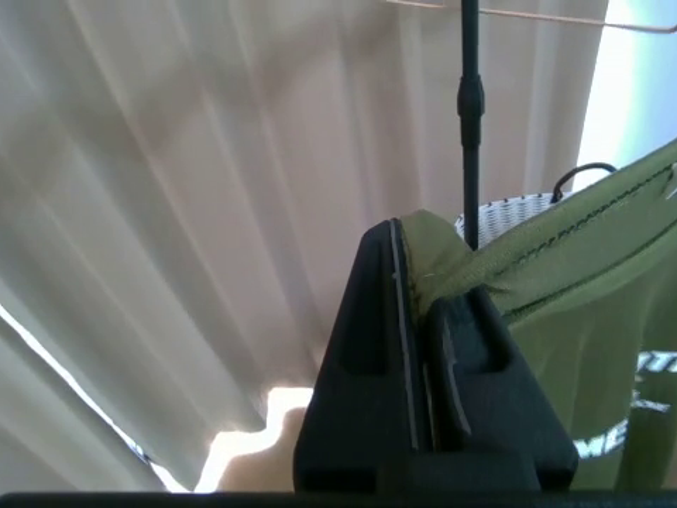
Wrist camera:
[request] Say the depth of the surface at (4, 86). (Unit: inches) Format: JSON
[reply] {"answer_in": 21.9}
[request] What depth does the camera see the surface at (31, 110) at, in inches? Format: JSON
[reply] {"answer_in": 22.6}
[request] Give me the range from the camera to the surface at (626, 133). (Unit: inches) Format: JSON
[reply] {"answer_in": 48.5}
